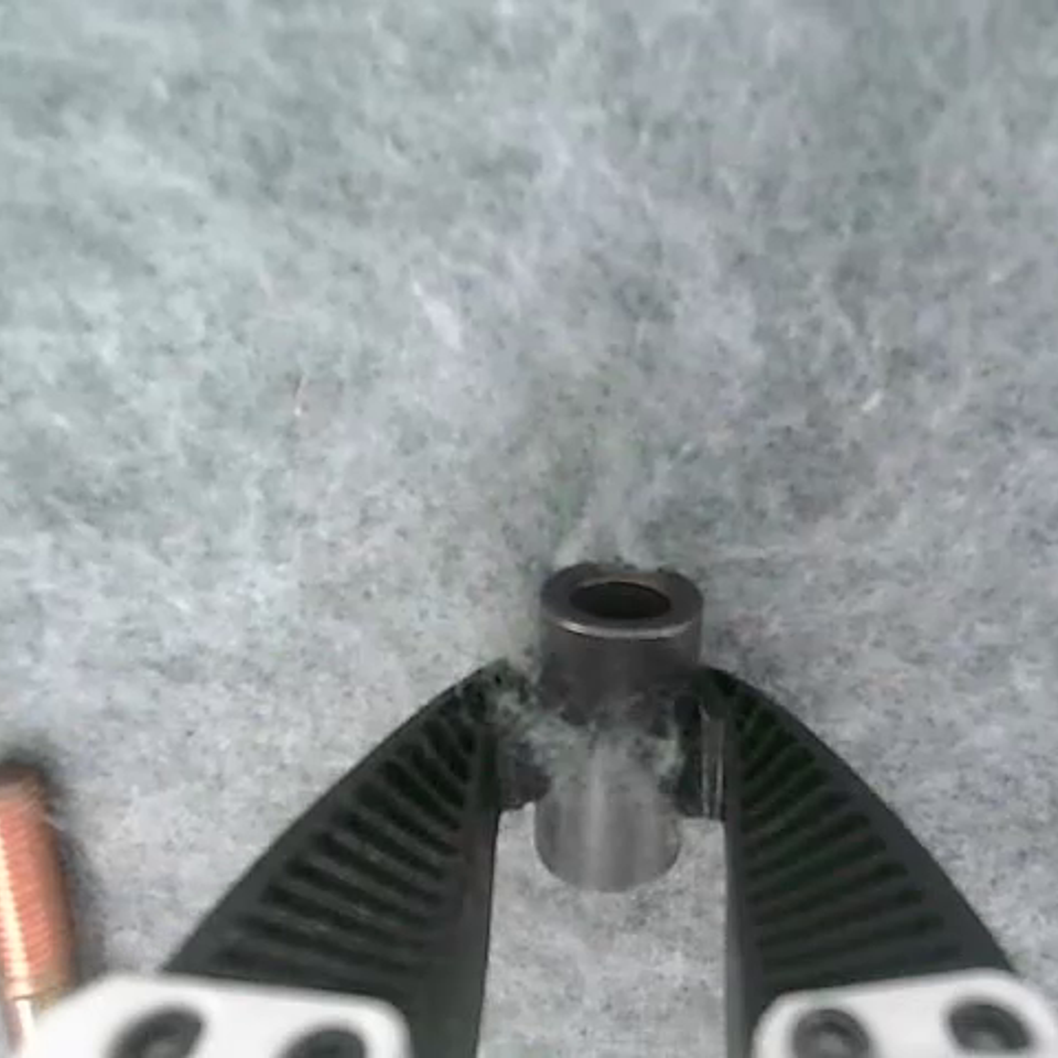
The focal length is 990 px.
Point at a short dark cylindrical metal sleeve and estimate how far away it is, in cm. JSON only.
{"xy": [620, 629], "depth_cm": 10.0}
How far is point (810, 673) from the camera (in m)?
0.119
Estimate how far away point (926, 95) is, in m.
0.096
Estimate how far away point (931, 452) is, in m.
0.109
